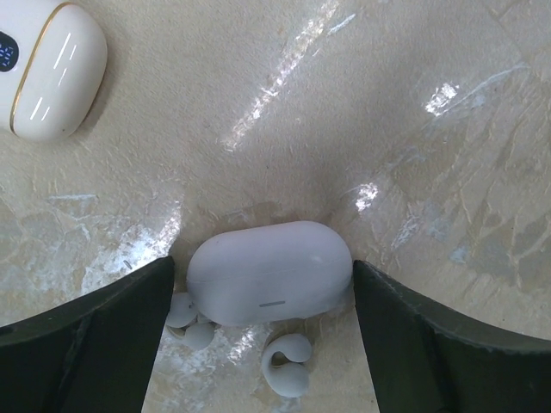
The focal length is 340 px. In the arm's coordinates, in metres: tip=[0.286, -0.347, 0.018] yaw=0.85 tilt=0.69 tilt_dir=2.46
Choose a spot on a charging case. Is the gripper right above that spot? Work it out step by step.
Charging case: at (284, 271)
Spot straight below the gripper: (262, 264)
Offset right in the image ≈ 0.010 m
Offset up in the image ≈ 0.002 m
Image right, in the arm's axes = (cos(yaw), sin(yaw)) = (cos(0.85), sin(0.85)) = (0.660, 0.751)
Image up, in the arm's axes = (-sin(yaw), cos(yaw)) = (-0.751, 0.660)
Move = offset right × image right + offset up × image up = 0.010 × (0.660, 0.751) + 0.002 × (-0.751, 0.660) = (0.005, 0.009) m
Target = tip + move = (0.286, -0.347) + (0.005, 0.009) = (0.291, -0.338) m
Length of the move = √(0.005² + 0.009²) = 0.010 m
Lined up (within 0.02 m)? 0.010 < 0.02, so yes
